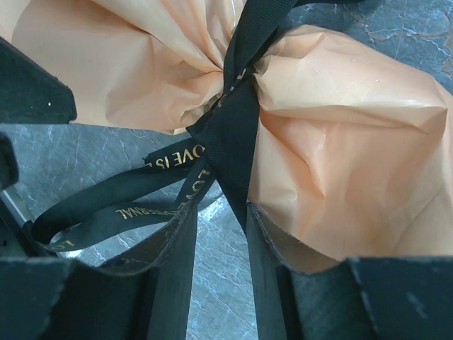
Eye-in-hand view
If only the right half of the picture were blacked out, would the orange-tan paper @ (351, 175) be mostly blacked out too? Yes
To put the orange-tan paper @ (351, 175) dead centre, is aiming the camera a bit more to the left the correct fix? No
